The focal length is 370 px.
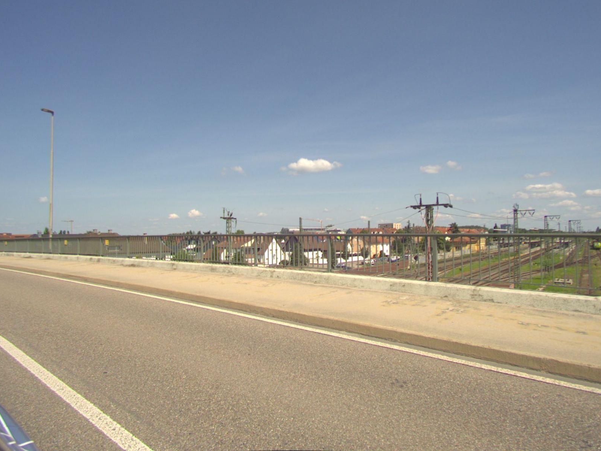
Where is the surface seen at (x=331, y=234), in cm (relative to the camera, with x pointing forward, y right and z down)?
(868, 72, 21)

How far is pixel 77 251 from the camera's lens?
1816 cm

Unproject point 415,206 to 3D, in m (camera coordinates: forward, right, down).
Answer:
(25.97, 7.90, -1.29)

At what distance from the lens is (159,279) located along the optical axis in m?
10.3

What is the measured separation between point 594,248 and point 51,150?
2522cm

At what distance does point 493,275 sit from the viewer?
655 cm

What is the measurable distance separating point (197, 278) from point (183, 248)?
279 cm

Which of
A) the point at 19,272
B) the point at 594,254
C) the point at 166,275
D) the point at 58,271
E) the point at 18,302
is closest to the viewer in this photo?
the point at 594,254

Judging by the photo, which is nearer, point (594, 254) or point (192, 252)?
point (594, 254)

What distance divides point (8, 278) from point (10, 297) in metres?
5.15

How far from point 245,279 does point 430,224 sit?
1839 cm

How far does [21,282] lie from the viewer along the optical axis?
1155 cm

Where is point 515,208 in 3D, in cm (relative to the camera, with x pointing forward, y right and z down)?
(5518, 3123, -234)

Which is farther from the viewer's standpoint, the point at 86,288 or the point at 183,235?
the point at 183,235

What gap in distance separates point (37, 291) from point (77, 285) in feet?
3.39

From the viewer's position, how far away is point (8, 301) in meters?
8.13

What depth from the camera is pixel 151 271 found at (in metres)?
12.5

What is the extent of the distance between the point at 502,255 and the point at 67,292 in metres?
9.74

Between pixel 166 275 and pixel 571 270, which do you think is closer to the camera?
pixel 571 270

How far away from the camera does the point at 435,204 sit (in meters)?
24.9

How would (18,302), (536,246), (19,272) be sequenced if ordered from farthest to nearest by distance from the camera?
(19,272)
(18,302)
(536,246)

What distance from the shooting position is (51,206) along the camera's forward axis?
21495mm

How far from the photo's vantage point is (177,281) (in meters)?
9.70
